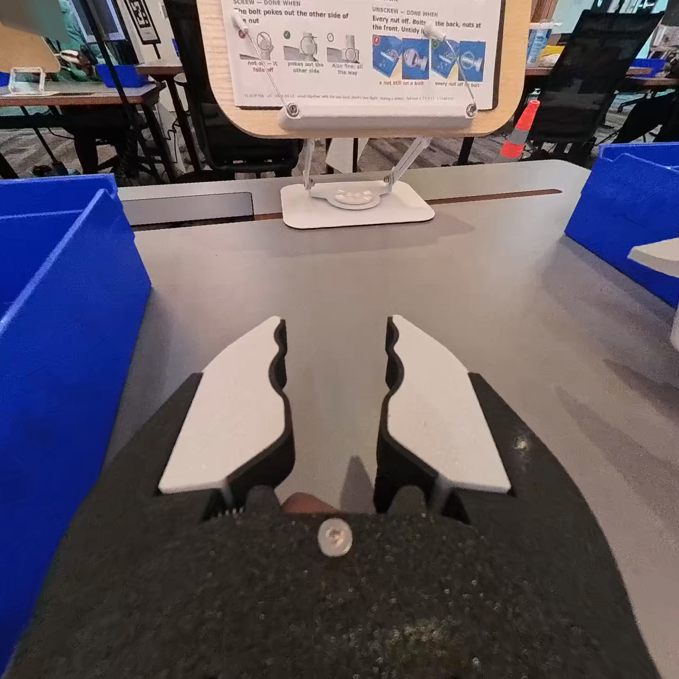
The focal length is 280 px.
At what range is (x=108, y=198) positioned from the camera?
8.57 inches

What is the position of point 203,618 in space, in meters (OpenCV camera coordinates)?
(-0.019, 0.040, 0.041)

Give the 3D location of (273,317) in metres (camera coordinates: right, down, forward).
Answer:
(-0.028, -0.009, 0.121)

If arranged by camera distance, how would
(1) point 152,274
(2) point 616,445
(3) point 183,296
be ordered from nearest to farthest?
1. (2) point 616,445
2. (3) point 183,296
3. (1) point 152,274

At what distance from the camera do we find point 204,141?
4.717 ft

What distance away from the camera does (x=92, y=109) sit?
66.76 inches

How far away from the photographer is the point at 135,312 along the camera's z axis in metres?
0.248

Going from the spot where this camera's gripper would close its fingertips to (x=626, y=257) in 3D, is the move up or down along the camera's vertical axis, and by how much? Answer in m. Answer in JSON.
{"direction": "up", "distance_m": 0.083}

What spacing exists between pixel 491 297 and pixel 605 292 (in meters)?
0.127

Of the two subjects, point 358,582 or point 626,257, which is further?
point 626,257

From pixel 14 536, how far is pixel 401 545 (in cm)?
15.3

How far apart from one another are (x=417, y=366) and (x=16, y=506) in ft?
0.532

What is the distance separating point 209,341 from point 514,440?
0.238 metres

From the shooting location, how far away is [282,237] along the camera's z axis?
37.9cm

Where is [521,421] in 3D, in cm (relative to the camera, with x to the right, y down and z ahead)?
(4.8, 2.2, 7.5)

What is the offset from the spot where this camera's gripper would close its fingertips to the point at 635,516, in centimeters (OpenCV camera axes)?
(16.9, 11.0, 1.8)

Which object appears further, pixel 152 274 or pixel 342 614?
pixel 152 274

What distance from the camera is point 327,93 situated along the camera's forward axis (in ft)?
0.961

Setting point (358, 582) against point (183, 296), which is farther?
point (183, 296)

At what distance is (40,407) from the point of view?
128 mm

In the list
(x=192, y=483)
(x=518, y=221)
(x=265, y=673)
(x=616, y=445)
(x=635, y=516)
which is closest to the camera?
(x=265, y=673)

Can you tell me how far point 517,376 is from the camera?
22.8cm

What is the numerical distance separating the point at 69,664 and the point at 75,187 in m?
0.316

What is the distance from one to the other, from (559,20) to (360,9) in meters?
7.289

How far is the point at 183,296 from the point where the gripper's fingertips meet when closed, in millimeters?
218

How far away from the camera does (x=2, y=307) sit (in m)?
0.270

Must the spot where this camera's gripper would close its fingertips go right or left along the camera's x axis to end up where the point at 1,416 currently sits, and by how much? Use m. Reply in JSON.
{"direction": "left", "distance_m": 0.127}
